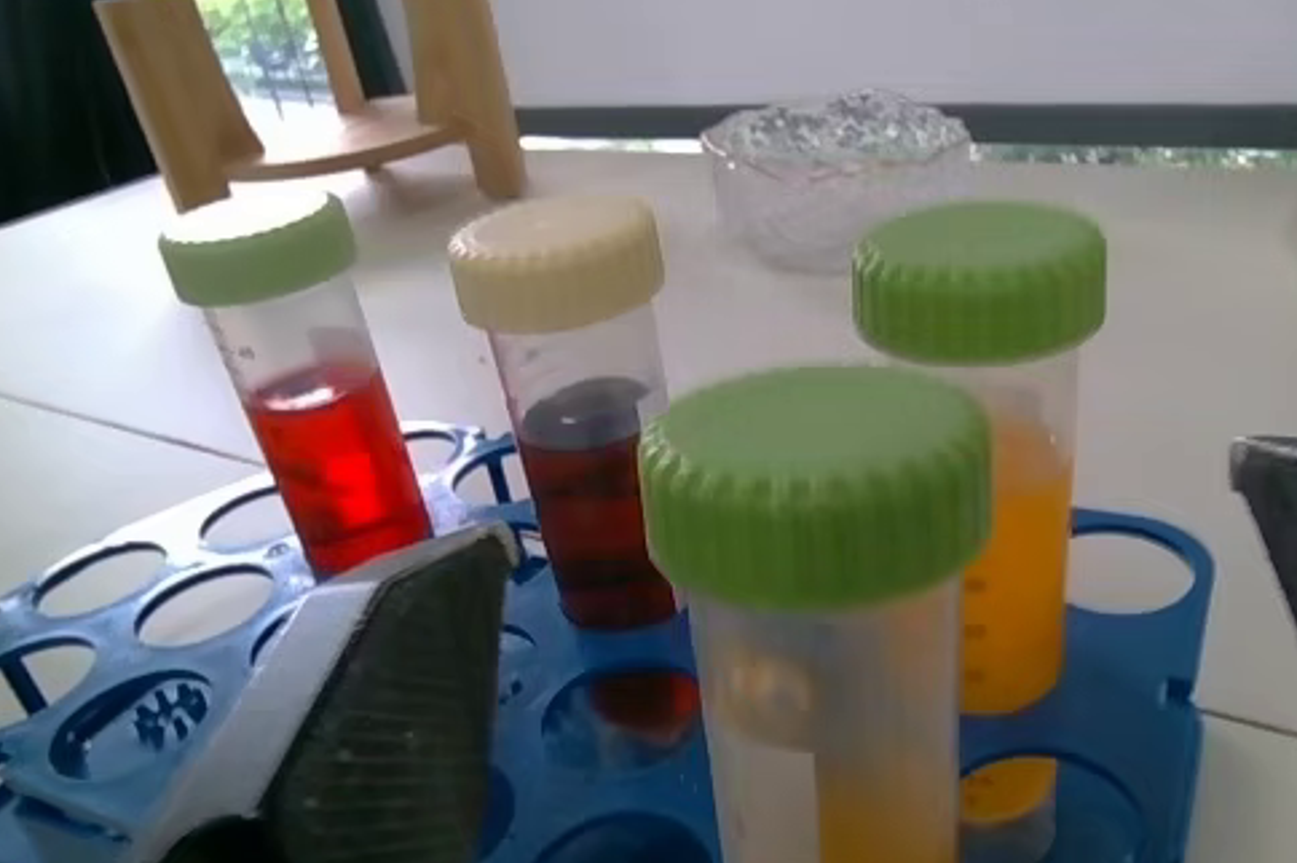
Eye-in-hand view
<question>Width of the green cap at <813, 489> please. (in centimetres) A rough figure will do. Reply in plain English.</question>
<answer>Around 3 centimeters, I'd say.</answer>
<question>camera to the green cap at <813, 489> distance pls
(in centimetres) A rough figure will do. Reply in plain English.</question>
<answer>Close to 9 centimeters.</answer>
